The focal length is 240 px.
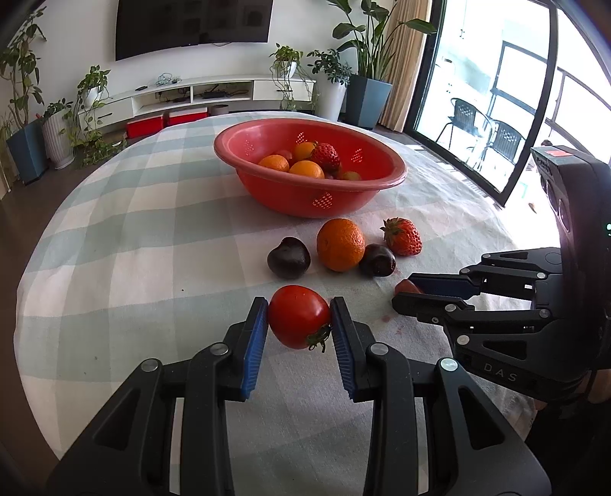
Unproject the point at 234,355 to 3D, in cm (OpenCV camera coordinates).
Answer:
(-2.3, 3.9, 7.5)

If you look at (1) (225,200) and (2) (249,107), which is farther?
(2) (249,107)

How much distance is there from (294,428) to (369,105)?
285.5cm

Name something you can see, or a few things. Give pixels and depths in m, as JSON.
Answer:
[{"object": "checked cloth", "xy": [126, 244], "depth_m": 0.178}, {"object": "red bowl", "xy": [306, 191], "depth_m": 0.180}, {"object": "tomato", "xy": [299, 317], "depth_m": 0.105}]

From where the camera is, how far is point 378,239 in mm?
227

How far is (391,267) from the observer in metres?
0.181

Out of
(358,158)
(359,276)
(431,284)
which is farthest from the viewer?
(358,158)

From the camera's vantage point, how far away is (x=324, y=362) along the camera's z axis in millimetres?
135

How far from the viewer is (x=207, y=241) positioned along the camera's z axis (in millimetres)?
195

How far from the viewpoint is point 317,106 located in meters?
2.357

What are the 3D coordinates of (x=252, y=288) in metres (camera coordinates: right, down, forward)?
(-0.034, 0.032, 0.168)

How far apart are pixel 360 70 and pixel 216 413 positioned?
3.089 meters

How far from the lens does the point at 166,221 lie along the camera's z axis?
20.7 centimetres

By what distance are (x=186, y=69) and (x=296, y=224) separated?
2.704 m

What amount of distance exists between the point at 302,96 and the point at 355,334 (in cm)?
274.4

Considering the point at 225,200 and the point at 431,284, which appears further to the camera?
the point at 225,200

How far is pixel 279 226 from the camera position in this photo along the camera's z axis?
0.223 m

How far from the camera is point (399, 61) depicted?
2047 millimetres
